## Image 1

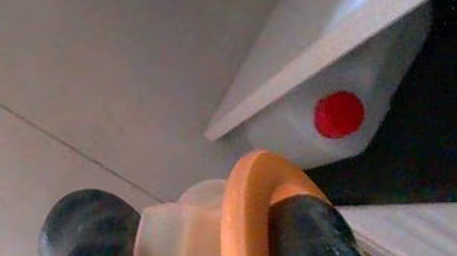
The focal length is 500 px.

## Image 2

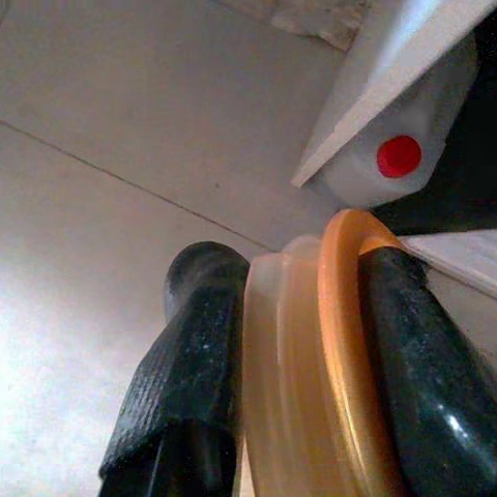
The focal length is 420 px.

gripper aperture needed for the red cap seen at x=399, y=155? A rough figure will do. 5 centimeters
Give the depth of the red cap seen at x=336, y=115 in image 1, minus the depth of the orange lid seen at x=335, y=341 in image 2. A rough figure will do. 40 centimeters
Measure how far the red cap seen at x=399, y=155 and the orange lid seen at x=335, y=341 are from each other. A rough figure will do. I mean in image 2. 41 centimeters
